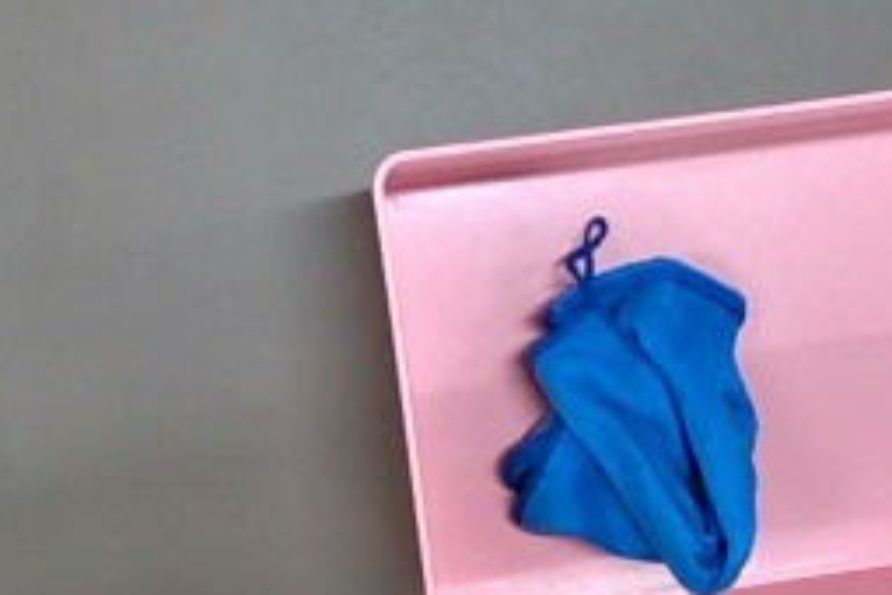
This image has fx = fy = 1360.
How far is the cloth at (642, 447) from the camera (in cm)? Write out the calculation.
Actual size ≈ 13.4 cm
Edge pixels: (604, 547), (707, 279)
Size in pixels = sqrt((707 - 604)^2 + (547 - 279)^2) = 287 px
Distance = focal length * actual size / size in pixels = 1360 * 13.4 / 287 = 63.5 cm
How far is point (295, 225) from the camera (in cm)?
64.6
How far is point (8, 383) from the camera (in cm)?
64.7
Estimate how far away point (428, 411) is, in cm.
65.2
